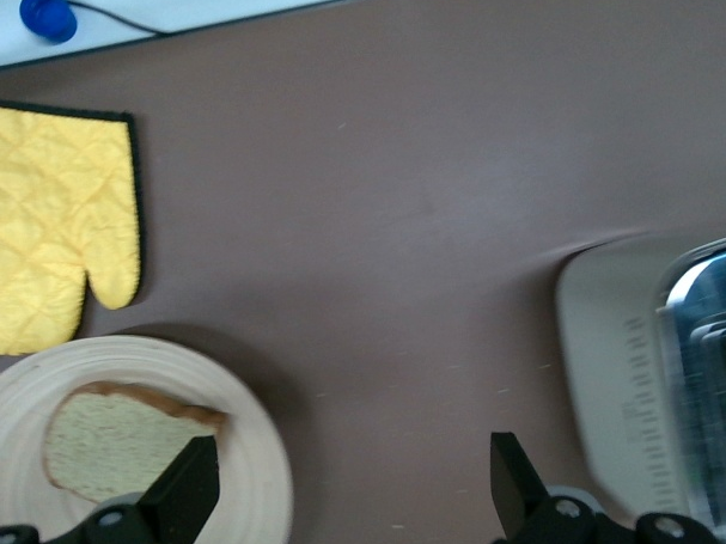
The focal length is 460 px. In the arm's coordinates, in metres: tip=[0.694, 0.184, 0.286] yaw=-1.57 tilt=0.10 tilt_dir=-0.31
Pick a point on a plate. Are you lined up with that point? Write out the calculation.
Plate: pixel (251, 519)
Spot straight below the gripper: (363, 327)
Gap right in the picture ≈ -0.107 m
Gap up in the picture ≈ -0.175 m
Picture right, in the arm's axes = (cos(yaw), sin(yaw)) = (cos(-1.57), sin(-1.57)) = (0.001, -1.000)
Picture up, in the arm's axes = (-sin(yaw), cos(yaw)) = (1.000, 0.001)
Move = gap right × picture right + gap up × picture up = -0.107 × (0.001, -1.000) + (-0.175) × (1.000, 0.001) = (-0.175, 0.107) m
Target = tip + move = (0.694, 0.184) + (-0.175, 0.107) = (0.519, 0.291) m
Distance to move = √((-0.175)² + 0.107²) = 0.205 m
Lined up (within 0.02 m)? 0.205 ≥ 0.02, so no
